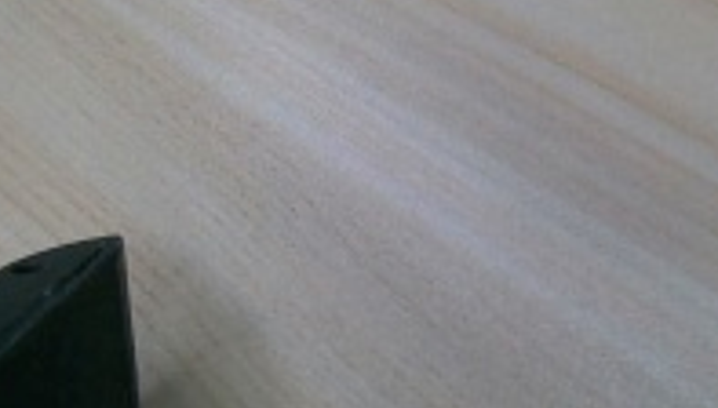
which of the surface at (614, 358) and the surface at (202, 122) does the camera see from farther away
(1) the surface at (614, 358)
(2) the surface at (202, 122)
2
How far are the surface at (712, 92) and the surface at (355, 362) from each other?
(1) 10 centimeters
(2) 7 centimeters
2
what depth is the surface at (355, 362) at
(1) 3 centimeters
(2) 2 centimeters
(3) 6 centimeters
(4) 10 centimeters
4
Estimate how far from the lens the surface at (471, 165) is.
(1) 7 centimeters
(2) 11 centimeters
2
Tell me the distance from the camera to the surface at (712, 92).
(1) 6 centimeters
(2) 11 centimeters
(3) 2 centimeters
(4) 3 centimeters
2
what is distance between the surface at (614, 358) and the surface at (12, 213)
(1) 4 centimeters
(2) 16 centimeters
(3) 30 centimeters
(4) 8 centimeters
4
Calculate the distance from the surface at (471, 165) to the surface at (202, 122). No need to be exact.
4 centimeters.
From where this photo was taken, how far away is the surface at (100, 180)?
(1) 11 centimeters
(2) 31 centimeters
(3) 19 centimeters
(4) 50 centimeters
1
